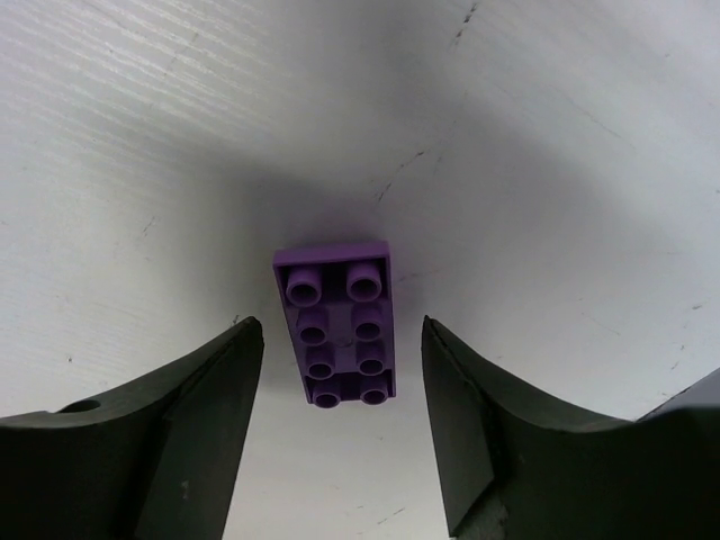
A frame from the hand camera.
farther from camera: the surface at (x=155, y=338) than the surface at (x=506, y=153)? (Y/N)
Y
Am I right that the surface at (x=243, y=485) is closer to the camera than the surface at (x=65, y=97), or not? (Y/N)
N
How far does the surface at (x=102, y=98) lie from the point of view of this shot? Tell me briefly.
Maybe 10.7 cm.
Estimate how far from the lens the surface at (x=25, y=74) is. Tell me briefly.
Around 10.3 cm.
